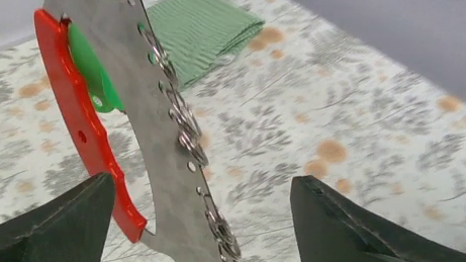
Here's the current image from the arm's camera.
Laying a cloth over one half of the frame, left or right, which half leaves the red clip at pixel x=88, y=133 uncovered?
right
Would a gripper nudging the red clip at pixel x=88, y=133 straight to the image's vertical midline push it left or right?
right
